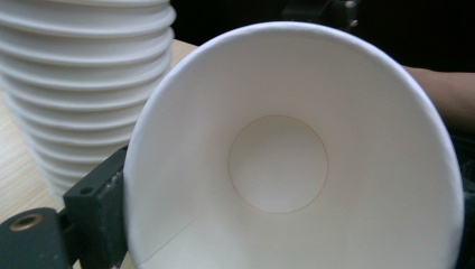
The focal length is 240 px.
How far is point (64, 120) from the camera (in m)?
0.12
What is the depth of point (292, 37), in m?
0.07
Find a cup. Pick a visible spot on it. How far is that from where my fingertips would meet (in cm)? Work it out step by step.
Where the fingertips would meet: at (259, 148), depth ~ 11.2 cm
Cup: at (277, 163), depth ~ 11.4 cm
Forward = object depth - fingertip depth = 11.4 - 11.2 = 0.2 cm
Right of the fingertips ~ 0.9 cm
Down from the fingertips ~ 0.7 cm
Total distance = sqrt(forward**2 + right**2 + down**2) = sqrt(0.2**2 + 0.9**2 + 0.7**2) = 1.2 cm
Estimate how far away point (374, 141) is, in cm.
7.9
